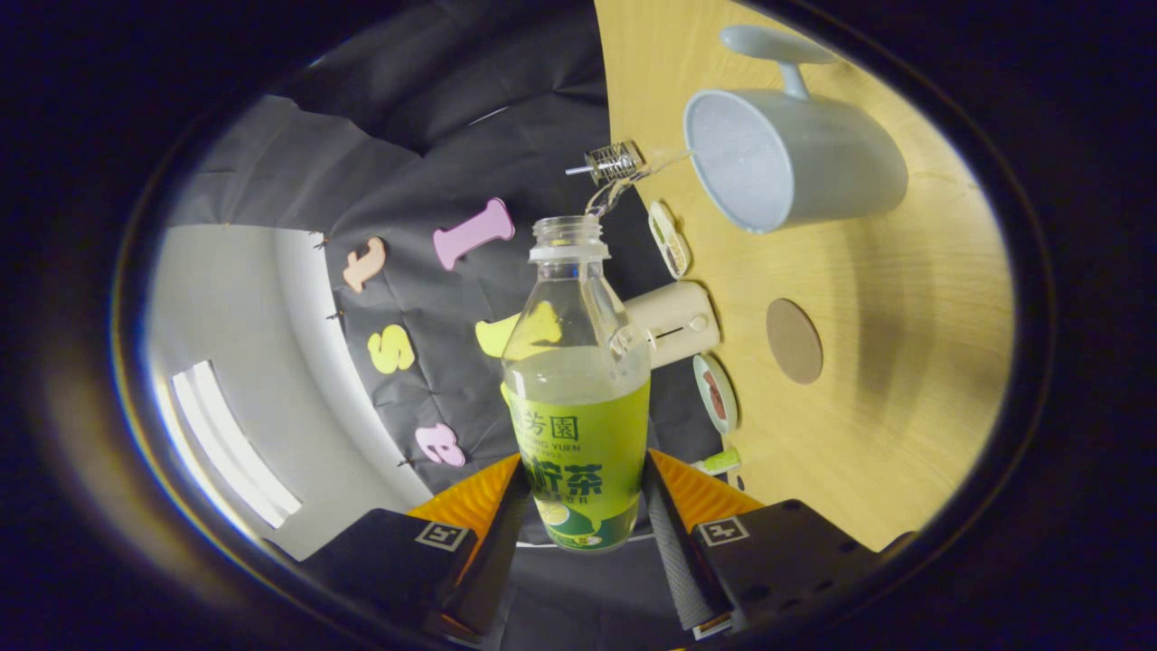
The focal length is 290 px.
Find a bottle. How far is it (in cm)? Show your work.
Location: (576, 355)
Edge pixels: (503, 384), (649, 384)
Span in the image = 649 − 503 = 146 px
Real span ≈ 5.4 cm
Distance = focal length × real span ÷ span in the image = 290 × 5.4 ÷ 146 = 10.7 cm
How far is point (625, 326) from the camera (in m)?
0.106
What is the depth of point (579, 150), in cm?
69.4
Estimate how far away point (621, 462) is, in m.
0.105
